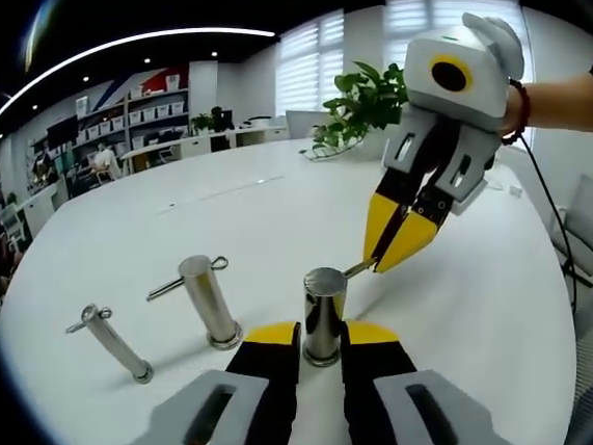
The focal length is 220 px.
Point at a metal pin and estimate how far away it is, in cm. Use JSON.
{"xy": [326, 284], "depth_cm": 9.5}
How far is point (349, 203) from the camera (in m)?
0.351
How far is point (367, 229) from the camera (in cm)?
14.5
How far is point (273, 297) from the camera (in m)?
0.170
